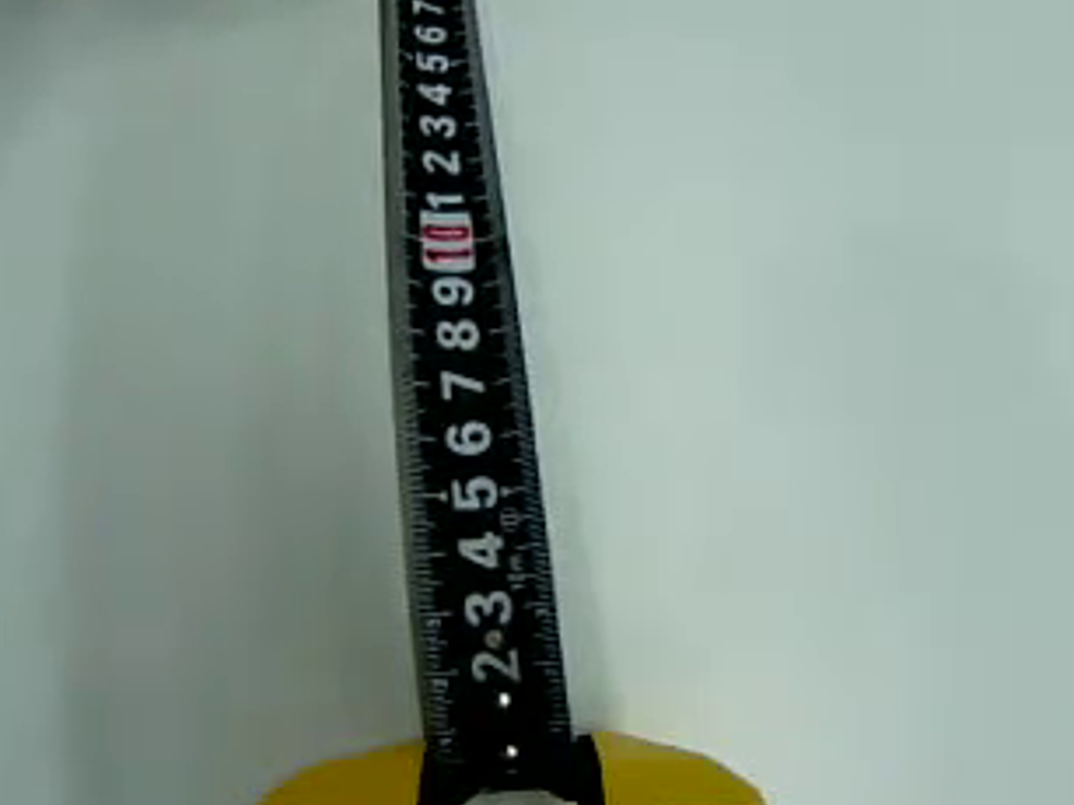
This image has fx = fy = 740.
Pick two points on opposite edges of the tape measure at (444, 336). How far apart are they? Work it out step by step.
Actual size: about 2.1 cm
Endpoints: (397, 343), (515, 328)
Size in the image = sqrt((515 - 397)^2 + (343 - 328)^2) = 119 px
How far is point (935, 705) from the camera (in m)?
0.121
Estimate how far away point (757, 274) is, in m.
0.148
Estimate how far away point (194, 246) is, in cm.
15.3
